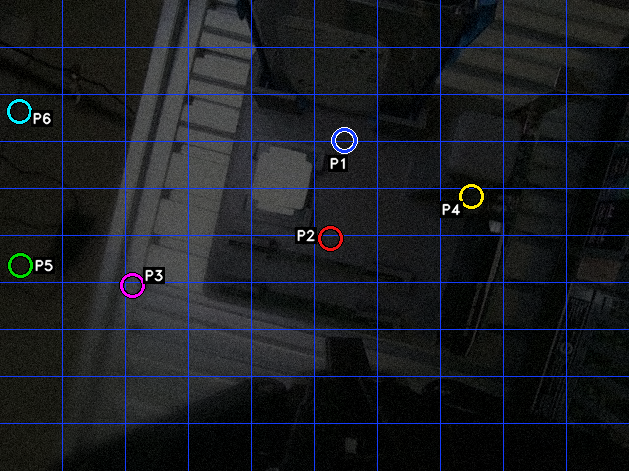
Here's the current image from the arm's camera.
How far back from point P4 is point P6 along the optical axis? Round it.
~87 cm
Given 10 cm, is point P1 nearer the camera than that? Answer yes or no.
no
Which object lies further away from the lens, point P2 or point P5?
point P5
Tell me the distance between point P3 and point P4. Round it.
~29 cm
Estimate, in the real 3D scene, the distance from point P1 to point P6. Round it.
~132 cm
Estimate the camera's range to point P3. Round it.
~33 cm
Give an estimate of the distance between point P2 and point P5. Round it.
~129 cm
